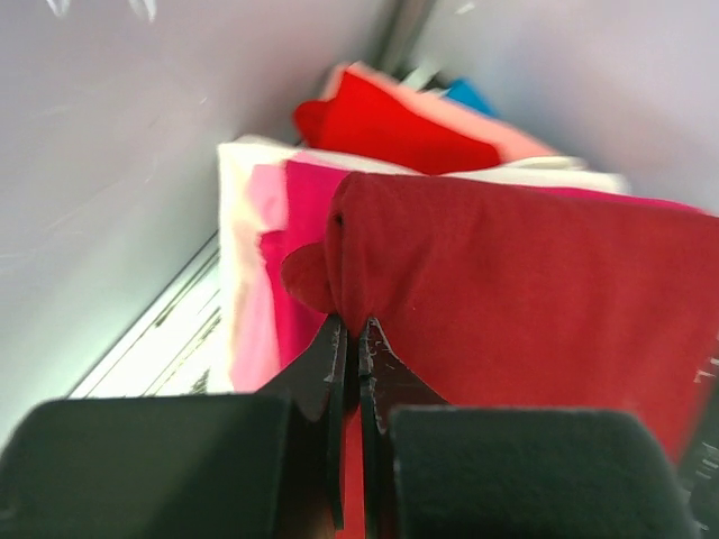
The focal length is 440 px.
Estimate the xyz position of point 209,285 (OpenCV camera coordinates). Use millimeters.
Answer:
(-137, 11, 394)

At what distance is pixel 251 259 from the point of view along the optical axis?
25.1 cm

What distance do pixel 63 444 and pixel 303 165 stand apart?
0.557ft

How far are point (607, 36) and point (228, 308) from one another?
0.890ft

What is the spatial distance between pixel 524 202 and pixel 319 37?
0.161 m

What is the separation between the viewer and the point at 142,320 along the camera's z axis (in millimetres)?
382

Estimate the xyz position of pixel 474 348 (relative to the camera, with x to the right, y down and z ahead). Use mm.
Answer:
(48, 32, 184)

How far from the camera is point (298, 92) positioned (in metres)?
0.301

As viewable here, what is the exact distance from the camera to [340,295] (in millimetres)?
140

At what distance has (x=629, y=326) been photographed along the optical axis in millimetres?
226

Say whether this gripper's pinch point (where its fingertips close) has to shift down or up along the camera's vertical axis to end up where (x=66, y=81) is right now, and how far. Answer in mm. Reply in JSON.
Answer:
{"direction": "up", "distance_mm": 76}

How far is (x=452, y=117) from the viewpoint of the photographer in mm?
294

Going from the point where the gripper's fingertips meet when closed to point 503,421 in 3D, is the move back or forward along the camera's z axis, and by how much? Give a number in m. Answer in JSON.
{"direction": "back", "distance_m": 0.117}

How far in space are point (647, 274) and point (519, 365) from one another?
92mm

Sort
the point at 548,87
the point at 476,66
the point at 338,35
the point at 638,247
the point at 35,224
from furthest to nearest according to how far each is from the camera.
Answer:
the point at 476,66 > the point at 548,87 > the point at 338,35 > the point at 638,247 > the point at 35,224

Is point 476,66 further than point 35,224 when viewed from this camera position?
Yes

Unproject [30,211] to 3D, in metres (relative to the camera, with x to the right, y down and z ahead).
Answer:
(-0.120, -0.023, 0.157)

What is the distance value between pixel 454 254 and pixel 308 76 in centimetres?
19.2

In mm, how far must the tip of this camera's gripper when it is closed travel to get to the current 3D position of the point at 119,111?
117

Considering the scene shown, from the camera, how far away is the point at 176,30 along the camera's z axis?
0.502 feet

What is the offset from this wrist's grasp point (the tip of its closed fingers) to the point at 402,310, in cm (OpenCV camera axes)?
(1.7, -0.6, 1.1)

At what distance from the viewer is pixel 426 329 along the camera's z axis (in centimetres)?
16.8

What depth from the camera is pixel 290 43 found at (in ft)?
0.780

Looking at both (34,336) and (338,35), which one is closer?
(34,336)

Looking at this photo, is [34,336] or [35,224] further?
[34,336]

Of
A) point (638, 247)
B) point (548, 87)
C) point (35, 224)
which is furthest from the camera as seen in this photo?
point (548, 87)

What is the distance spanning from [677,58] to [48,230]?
0.316 meters
